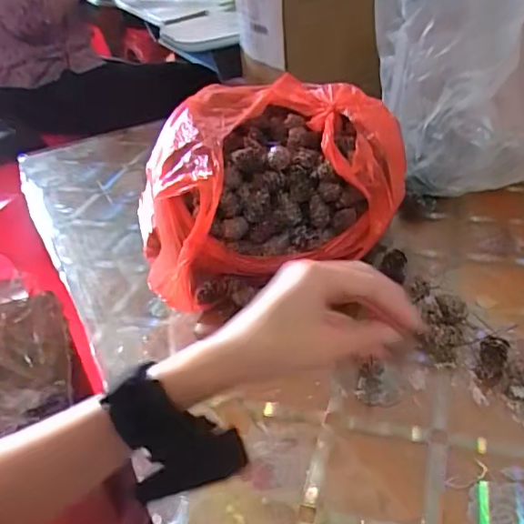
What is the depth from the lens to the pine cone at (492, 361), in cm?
46.1
